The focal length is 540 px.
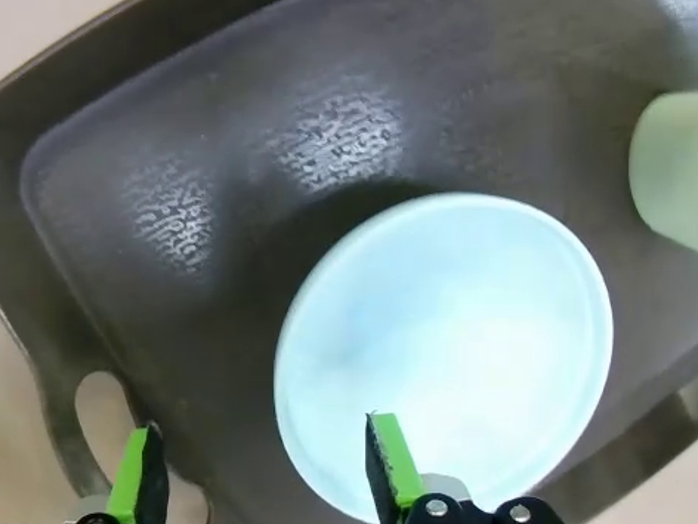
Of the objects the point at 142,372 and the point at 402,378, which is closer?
the point at 402,378

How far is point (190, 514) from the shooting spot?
0.674 ft

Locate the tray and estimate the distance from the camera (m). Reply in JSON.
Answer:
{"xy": [144, 182], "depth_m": 0.177}

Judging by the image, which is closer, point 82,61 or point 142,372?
point 82,61

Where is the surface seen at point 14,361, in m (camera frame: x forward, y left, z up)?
(0.185, 0.135, -0.040)

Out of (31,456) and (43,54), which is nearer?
(43,54)

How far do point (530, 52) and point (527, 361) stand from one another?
0.118 meters

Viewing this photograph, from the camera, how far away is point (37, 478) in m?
0.199

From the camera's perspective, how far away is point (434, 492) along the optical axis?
4.30 inches

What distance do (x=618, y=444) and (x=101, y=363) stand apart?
256mm

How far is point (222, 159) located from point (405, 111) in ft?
0.222

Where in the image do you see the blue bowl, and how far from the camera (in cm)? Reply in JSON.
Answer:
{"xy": [445, 345], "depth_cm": 16.6}

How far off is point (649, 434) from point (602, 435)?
30 mm

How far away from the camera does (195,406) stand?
202 mm

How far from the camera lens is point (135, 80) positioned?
0.168 meters

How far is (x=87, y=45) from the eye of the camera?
142 mm

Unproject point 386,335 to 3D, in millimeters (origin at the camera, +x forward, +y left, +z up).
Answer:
(160, -11, -22)

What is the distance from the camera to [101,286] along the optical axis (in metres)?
0.183

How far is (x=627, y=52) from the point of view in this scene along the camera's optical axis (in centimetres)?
20.2
